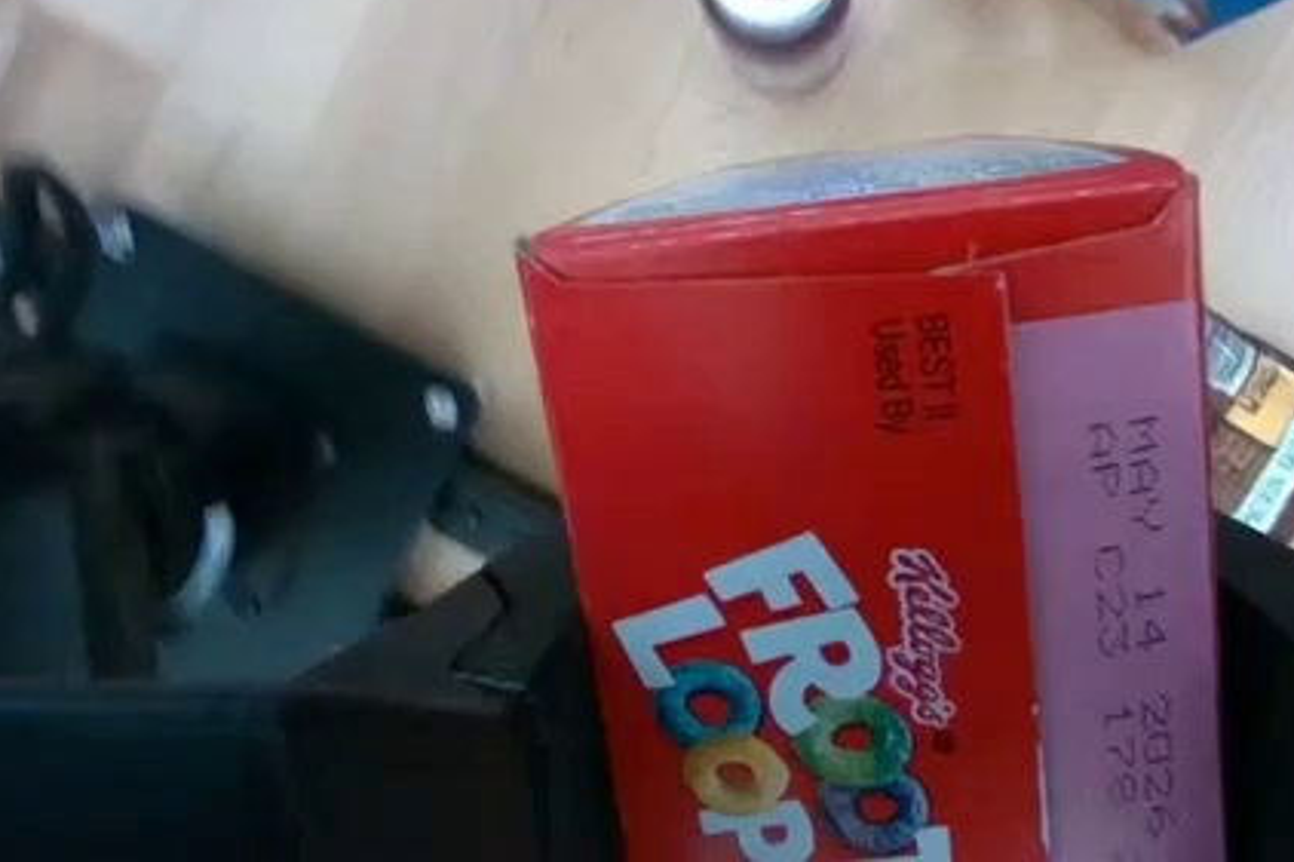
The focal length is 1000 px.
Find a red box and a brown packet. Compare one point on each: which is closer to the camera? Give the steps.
Red box: at (820, 314), depth ~ 6.4 cm
Brown packet: at (1283, 415), depth ~ 27.8 cm
Comparison: 6.4 < 27.8
Answer: red box
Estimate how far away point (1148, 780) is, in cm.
6.8
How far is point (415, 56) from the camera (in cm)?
29.7
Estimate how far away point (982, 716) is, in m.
0.067
